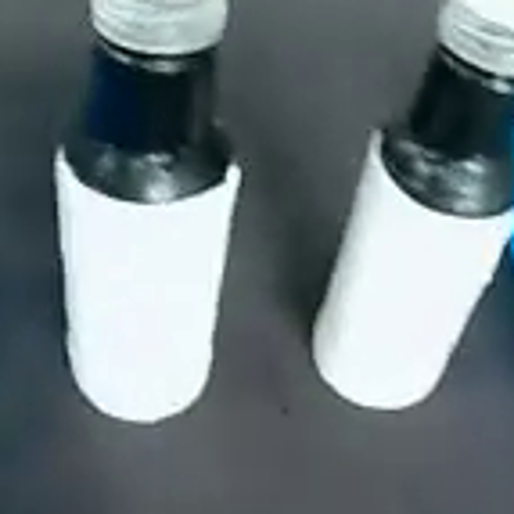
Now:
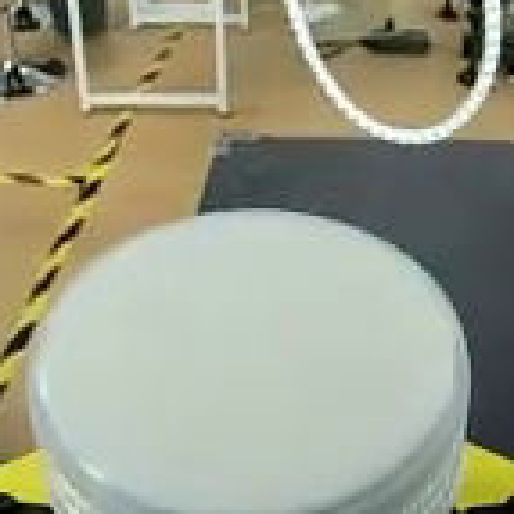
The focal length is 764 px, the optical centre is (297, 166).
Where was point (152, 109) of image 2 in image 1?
out of view
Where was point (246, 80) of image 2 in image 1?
out of view
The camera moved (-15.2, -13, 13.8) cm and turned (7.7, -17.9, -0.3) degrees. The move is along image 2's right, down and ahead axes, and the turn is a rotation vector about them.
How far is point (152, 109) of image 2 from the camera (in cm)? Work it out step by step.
In image 1: out of view, so can't triangulate
Depth ~ 225.3 cm
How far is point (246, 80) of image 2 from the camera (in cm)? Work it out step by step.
In image 1: out of view, so can't triangulate
Depth ~ 246.0 cm
